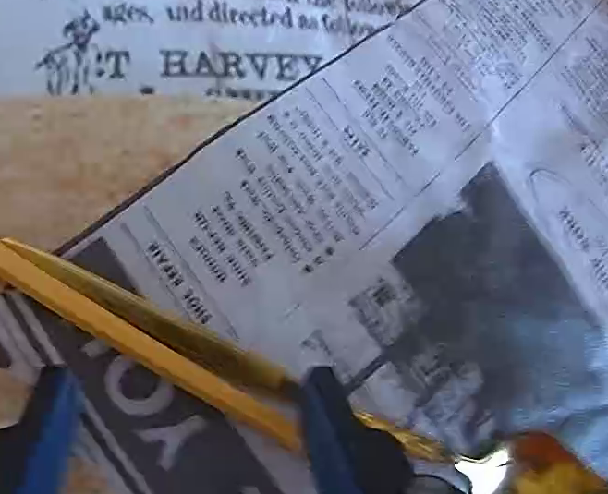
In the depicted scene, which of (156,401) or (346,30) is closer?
(156,401)

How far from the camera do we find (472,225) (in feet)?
0.54

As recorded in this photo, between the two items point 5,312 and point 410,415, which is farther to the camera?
point 410,415

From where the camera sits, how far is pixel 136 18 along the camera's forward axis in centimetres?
15.0

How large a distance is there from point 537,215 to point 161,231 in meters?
0.12

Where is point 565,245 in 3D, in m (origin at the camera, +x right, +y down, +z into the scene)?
(0.089, 0.000, 0.177)

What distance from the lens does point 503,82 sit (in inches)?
7.48

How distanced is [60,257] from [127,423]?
42 mm

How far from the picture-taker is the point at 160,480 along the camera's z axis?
119 millimetres

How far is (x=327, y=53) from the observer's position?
0.548 feet

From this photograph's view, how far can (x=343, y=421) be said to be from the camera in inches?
3.95

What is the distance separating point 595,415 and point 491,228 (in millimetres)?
72

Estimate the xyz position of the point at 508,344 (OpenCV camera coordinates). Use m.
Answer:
(0.061, 0.028, 0.158)

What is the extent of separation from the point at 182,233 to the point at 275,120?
42 mm

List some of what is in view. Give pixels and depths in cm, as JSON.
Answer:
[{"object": "wooden chopstick", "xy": [23, 273], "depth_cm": 11.8}]

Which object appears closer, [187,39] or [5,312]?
[5,312]

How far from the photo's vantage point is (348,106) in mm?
163

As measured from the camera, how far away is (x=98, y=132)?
136 mm
